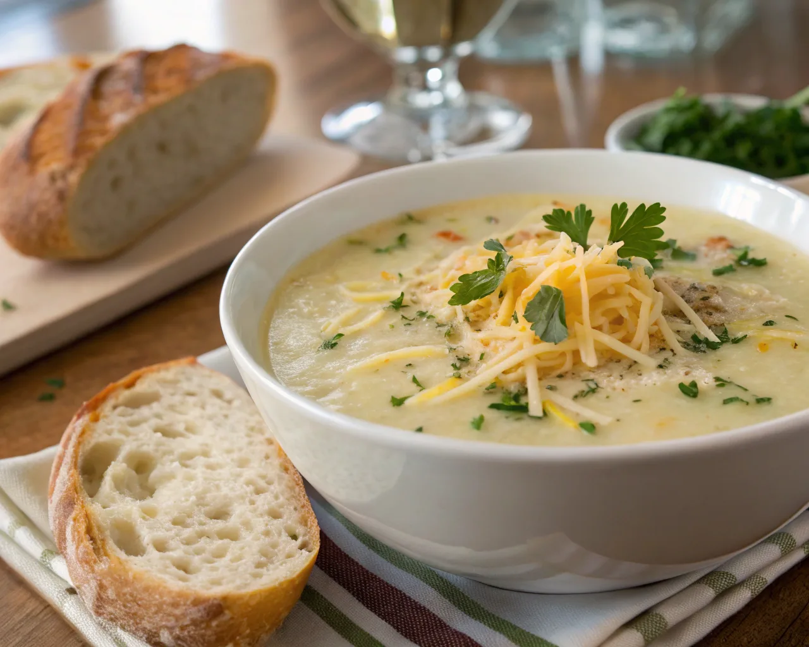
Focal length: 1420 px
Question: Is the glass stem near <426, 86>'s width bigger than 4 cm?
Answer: No.

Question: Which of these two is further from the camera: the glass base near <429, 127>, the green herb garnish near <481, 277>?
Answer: The glass base.

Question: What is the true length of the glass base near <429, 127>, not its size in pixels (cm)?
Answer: 7.3 cm.

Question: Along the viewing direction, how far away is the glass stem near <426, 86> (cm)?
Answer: 50.8 cm.

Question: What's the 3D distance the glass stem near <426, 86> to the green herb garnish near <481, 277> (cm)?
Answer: 22.5 cm.

